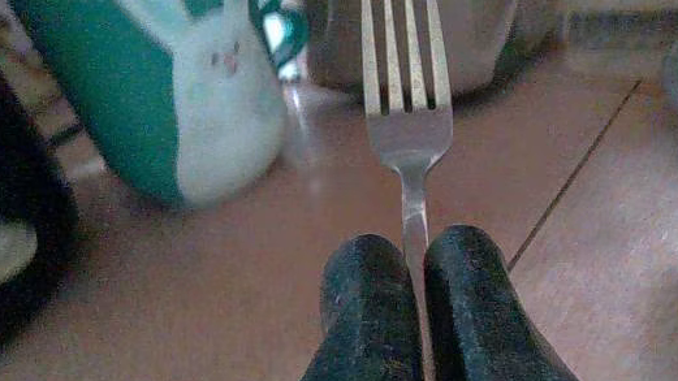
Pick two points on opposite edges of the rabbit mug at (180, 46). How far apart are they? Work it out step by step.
True size: about 6.8 cm
Endpoints: (58, 80), (252, 27)
Size in the image = sqrt((252 - 58)^2 + (80 - 27)^2) = 201 px
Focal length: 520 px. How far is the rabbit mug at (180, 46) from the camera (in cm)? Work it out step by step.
Distance = focal length * true size / size in the image = 520 * 6.8 / 201 = 17.6 cm
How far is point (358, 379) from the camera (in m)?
0.06
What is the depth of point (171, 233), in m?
0.20
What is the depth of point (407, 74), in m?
0.14
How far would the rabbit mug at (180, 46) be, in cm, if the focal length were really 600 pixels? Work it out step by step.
Distance = focal length * true size / size in the image = 600 * 6.8 / 201 = 20.3 cm
